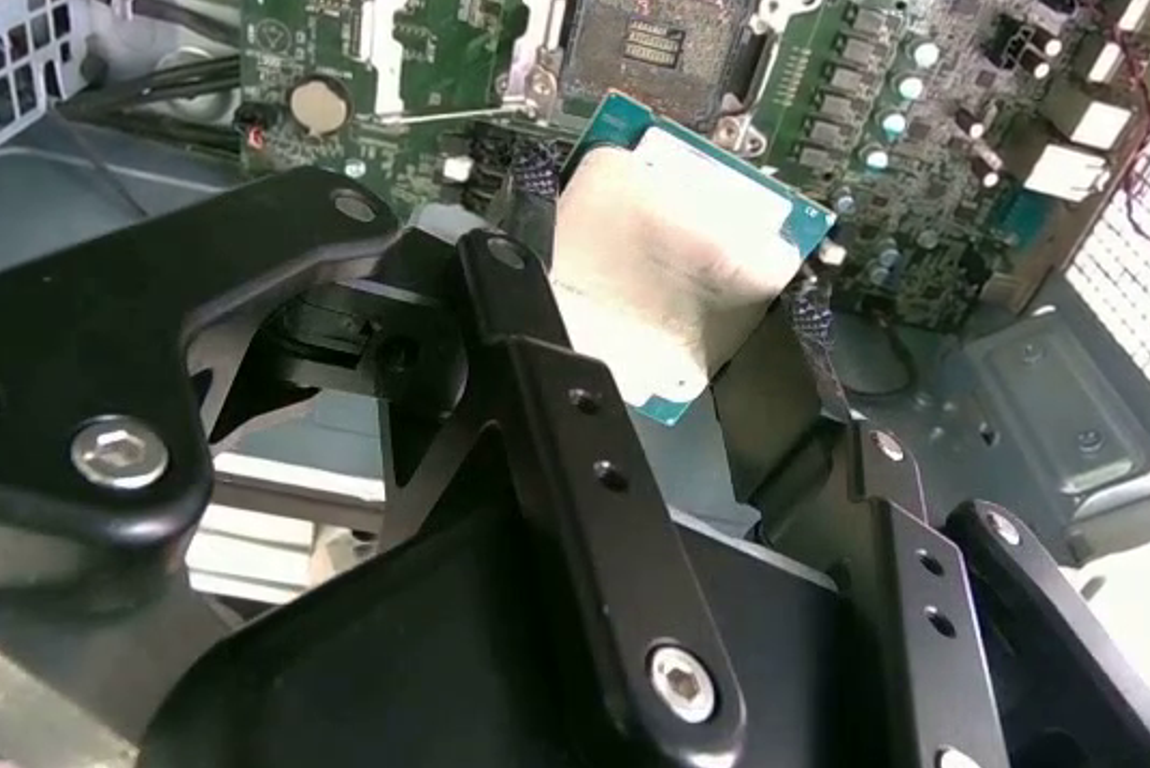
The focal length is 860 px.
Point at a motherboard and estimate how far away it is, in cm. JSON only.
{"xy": [867, 1], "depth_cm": 28.9}
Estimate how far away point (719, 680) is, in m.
0.065
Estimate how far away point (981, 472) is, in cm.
28.3
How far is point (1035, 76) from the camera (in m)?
0.292
